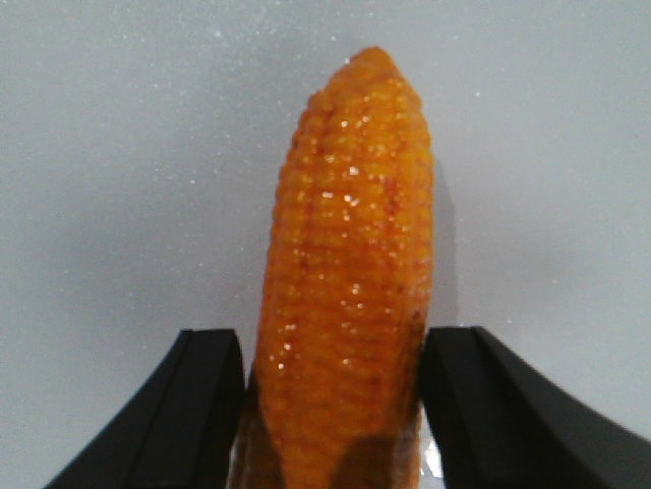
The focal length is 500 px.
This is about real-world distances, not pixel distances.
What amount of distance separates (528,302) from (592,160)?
43 millimetres

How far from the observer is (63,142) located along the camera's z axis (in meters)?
0.153

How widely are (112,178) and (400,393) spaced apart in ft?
0.345

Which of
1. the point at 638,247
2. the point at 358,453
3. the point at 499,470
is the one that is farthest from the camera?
the point at 638,247

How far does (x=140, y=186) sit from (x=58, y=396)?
70 millimetres

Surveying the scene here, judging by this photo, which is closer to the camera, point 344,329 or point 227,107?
point 344,329

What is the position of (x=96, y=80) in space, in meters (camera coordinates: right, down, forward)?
(-0.068, -0.045, 0.152)

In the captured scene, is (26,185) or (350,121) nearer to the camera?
(350,121)

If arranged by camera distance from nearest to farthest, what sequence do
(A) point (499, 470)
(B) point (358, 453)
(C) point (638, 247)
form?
(A) point (499, 470) → (B) point (358, 453) → (C) point (638, 247)

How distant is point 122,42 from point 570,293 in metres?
0.149

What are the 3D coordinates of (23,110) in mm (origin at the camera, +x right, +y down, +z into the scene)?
(-91, -37, 154)

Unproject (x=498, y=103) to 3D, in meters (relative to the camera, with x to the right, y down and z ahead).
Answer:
(0.050, -0.036, 0.142)

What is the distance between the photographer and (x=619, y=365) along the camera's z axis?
0.463 ft

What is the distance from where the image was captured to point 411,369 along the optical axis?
10.8 cm

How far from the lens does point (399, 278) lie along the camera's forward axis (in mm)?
105

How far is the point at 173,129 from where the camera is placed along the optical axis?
15.0 cm

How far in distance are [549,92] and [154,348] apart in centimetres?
13.7

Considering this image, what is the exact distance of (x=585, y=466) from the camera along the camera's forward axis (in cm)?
6.7

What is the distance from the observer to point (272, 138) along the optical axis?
0.147m

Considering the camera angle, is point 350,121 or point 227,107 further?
point 227,107

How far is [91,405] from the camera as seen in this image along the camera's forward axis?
0.155m

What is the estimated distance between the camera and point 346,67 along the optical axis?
0.116 m

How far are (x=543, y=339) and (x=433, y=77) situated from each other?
0.080 m
